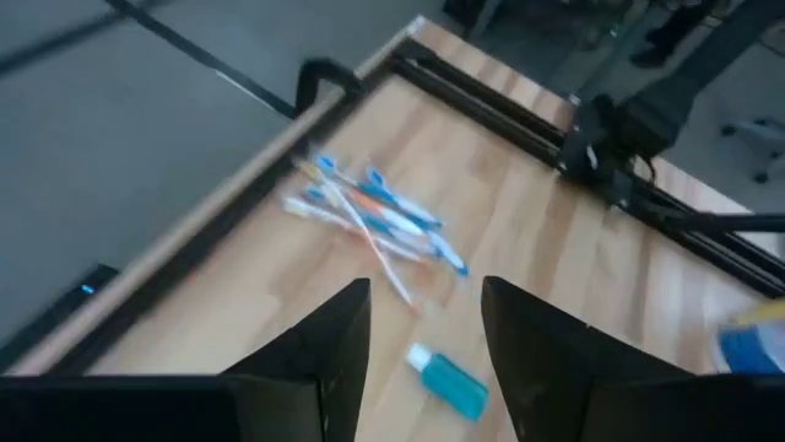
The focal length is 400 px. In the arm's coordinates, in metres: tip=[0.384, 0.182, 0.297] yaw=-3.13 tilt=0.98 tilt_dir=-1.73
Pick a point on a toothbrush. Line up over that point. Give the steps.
Toothbrush: at (301, 208)
Where the gripper would land: (323, 436)
Gap right in the picture ≈ -0.051 m
Gap up in the picture ≈ 0.237 m
Picture right, in the arm's axes = (cos(yaw), sin(yaw)) = (cos(-3.13), sin(-3.13)) = (-1.000, -0.012)
Picture up, in the arm's axes = (-sin(yaw), cos(yaw)) = (0.012, -1.000)
Move = gap right × picture right + gap up × picture up = -0.051 × (-1.000, -0.012) + 0.237 × (0.012, -1.000) = (0.054, -0.236) m
New position = tip + move = (0.384, 0.182) + (0.054, -0.236) = (0.438, -0.054) m
Length of the move = √(0.054² + (-0.236)²) = 0.242 m
Lined up to begin with (within 0.02 m)? 0.242 ≥ 0.02, so no
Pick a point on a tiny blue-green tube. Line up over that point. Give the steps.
Tiny blue-green tube: at (448, 381)
Where the gripper would land: (323, 436)
Gap right in the picture ≈ 0.116 m
Gap up in the picture ≈ 0.050 m
Picture right, in the arm's axes = (cos(yaw), sin(yaw)) = (cos(-3.13), sin(-3.13)) = (-1.000, -0.012)
Picture up, in the arm's axes = (-sin(yaw), cos(yaw)) = (0.012, -1.000)
Move = gap right × picture right + gap up × picture up = 0.116 × (-1.000, -0.012) + 0.050 × (0.012, -1.000) = (-0.115, -0.051) m
New position = tip + move = (0.384, 0.182) + (-0.115, -0.051) = (0.269, 0.131) m
Length of the move = √((-0.115)² + (-0.051)²) = 0.126 m
Lined up to begin with (within 0.02 m)? 0.126 ≥ 0.02, so no
